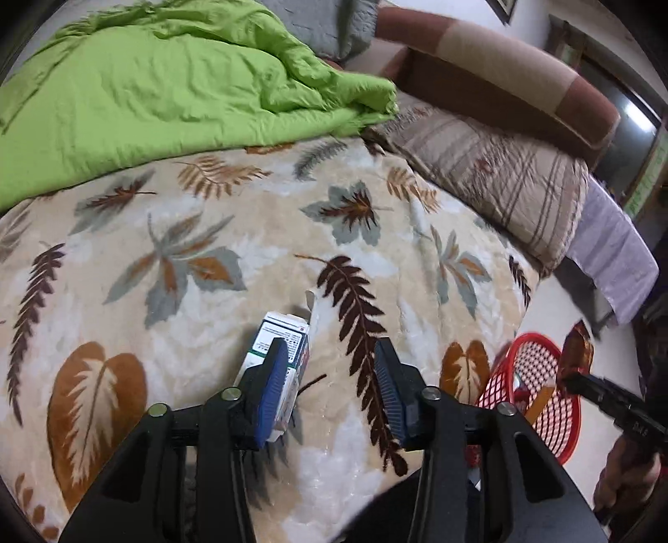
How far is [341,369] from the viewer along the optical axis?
0.674 ft

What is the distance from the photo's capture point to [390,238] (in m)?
0.34

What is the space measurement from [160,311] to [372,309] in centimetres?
20.4

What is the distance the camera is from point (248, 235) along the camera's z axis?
280 mm

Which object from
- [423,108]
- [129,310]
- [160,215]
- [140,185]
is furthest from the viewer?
[423,108]

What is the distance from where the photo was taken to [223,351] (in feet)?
0.62

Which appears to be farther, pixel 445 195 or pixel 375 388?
pixel 445 195

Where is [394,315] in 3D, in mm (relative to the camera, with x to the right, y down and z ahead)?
(63, 38, 255)

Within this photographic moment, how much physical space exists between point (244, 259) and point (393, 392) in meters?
0.22

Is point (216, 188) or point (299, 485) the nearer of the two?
point (299, 485)

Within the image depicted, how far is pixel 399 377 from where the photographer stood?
88 millimetres

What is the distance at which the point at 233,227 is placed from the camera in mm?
282

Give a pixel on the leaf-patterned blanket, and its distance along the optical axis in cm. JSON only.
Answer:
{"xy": [209, 259], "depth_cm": 24.8}

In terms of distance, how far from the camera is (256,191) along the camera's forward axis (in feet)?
1.05

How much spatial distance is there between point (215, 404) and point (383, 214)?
1.199 ft

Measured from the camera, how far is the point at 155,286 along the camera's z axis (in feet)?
0.68

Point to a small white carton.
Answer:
(278,334)

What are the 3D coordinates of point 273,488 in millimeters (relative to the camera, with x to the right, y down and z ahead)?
(-41, 146, 131)

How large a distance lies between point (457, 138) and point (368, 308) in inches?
22.13
